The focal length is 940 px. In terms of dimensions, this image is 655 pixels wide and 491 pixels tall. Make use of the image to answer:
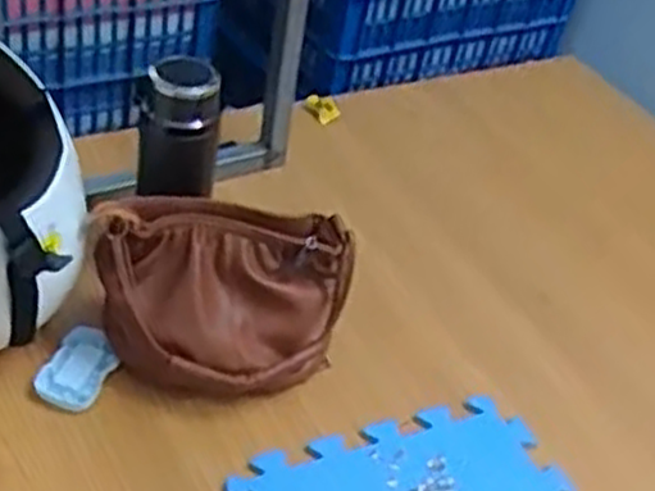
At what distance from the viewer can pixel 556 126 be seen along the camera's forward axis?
121.9 centimetres

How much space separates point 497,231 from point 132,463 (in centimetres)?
55.5

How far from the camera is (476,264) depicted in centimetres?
109.1

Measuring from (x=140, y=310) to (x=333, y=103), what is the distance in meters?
0.522

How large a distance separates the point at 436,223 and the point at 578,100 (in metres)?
0.270

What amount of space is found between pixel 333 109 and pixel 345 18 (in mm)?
454

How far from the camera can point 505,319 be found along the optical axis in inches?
41.01

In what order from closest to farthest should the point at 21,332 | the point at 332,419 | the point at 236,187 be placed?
the point at 21,332 → the point at 332,419 → the point at 236,187

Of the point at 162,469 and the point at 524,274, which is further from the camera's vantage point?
the point at 524,274

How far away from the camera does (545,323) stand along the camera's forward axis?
1048 millimetres

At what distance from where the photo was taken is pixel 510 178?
117.3cm

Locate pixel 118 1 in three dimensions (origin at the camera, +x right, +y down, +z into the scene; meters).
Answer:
(-0.325, -0.379, 1.454)

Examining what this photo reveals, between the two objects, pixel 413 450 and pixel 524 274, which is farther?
pixel 524 274

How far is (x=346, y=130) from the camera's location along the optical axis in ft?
3.884

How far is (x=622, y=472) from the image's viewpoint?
953mm

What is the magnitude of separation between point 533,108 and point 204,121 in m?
0.559

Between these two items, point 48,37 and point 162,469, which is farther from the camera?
point 48,37

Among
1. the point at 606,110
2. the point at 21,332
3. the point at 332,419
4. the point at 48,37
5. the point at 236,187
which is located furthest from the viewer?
the point at 48,37

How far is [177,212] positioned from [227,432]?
0.629ft

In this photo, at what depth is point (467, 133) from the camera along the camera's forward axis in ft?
3.998

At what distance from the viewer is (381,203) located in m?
1.116

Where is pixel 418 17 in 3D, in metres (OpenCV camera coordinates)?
(0.158, -0.403, 1.715)

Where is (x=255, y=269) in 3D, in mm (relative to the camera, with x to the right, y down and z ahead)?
(-62, 21, 805)
